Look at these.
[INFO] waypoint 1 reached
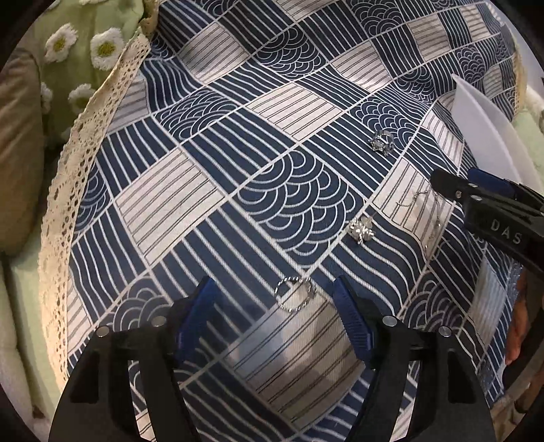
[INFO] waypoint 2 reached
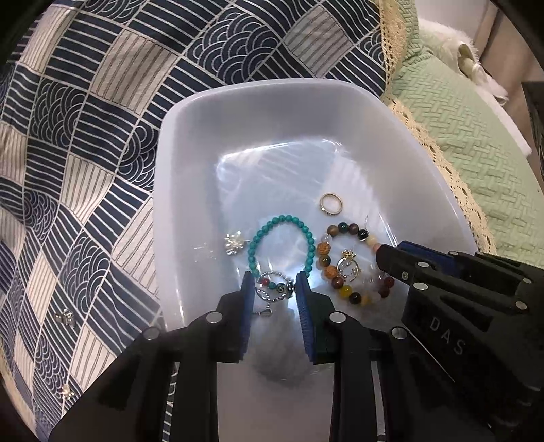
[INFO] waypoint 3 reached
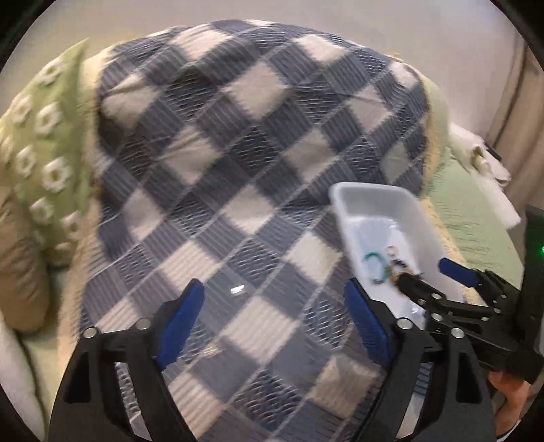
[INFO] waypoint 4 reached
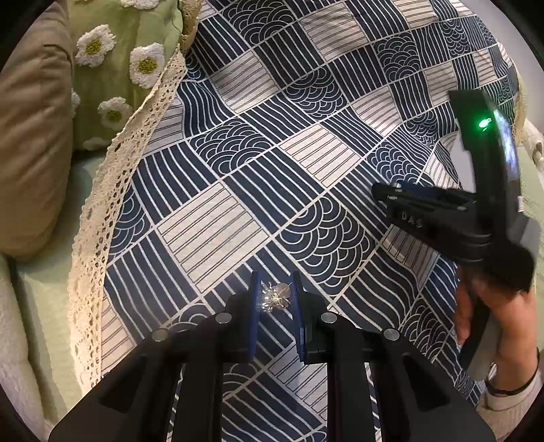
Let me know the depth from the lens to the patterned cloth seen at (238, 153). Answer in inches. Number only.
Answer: 8.2
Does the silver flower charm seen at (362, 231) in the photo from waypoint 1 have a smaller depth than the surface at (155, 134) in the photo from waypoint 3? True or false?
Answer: True
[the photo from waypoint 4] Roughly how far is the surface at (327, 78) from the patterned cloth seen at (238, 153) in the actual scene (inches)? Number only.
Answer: 6.7
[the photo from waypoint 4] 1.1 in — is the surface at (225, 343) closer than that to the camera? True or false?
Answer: False
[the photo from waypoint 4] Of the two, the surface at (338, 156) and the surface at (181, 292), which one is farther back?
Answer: surface at (338, 156)
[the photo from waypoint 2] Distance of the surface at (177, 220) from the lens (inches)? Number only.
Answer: 4.2
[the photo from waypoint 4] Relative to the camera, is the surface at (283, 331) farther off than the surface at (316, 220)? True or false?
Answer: False
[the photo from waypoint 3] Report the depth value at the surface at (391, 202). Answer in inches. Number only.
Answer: 15.5
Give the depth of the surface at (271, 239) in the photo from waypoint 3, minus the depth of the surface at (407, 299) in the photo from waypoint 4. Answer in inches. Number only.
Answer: 7.7
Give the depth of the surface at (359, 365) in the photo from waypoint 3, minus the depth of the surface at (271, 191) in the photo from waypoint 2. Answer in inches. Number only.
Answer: 1.3
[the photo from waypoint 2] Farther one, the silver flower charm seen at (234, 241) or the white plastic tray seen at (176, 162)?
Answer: silver flower charm
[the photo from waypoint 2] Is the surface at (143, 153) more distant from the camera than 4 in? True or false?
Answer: True
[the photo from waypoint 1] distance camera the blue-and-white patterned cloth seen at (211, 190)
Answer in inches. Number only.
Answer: 5.7
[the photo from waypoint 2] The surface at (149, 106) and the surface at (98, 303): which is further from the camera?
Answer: surface at (149, 106)
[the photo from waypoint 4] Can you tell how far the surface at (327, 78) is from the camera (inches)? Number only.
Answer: 9.0
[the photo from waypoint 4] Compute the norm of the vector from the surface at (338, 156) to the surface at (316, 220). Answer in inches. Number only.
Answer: 3.5
